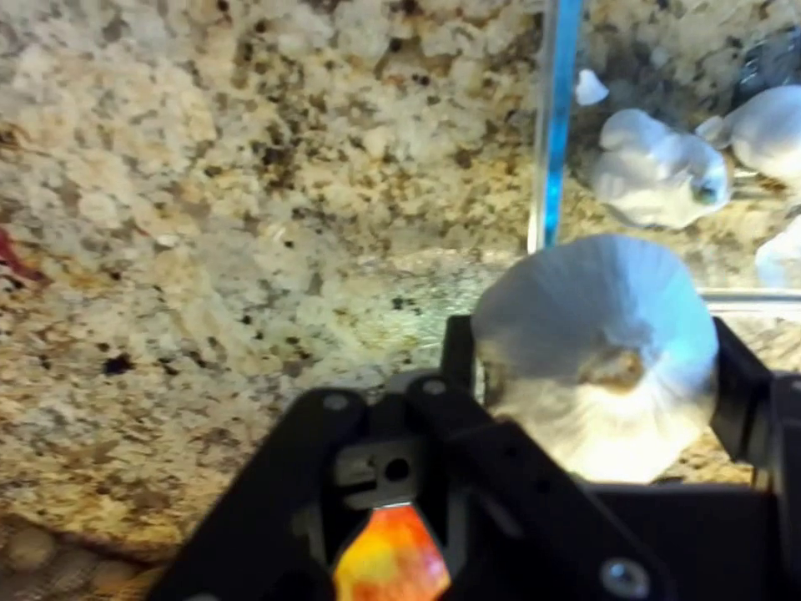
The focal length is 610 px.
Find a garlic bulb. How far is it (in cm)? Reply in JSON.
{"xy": [593, 326], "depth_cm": 12.9}
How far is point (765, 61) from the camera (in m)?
0.24
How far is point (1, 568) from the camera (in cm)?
35.6
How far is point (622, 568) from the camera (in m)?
0.07
